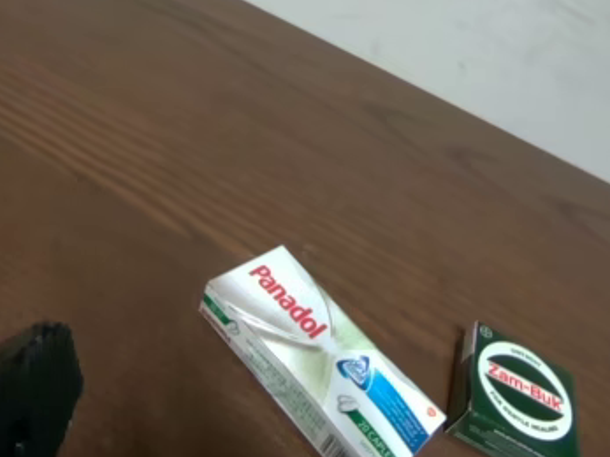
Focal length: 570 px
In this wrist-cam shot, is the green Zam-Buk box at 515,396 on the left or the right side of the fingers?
Right.
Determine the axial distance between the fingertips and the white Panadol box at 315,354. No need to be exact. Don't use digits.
Twelve centimetres.
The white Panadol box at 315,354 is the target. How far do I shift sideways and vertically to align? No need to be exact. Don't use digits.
One centimetre to the left / thirteen centimetres down.
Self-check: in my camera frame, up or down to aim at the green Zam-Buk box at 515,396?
Down.
